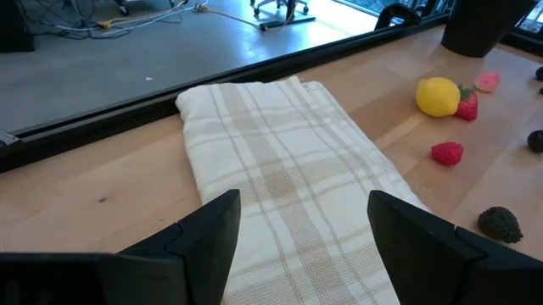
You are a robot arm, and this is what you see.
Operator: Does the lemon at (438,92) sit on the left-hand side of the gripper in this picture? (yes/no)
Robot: no
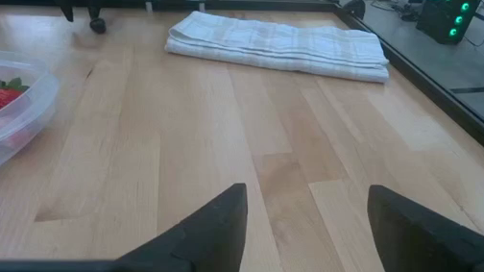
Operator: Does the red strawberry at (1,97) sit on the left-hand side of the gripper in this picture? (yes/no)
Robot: yes
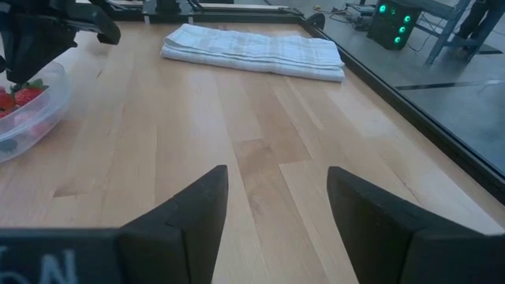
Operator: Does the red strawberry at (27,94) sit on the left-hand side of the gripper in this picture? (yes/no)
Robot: yes
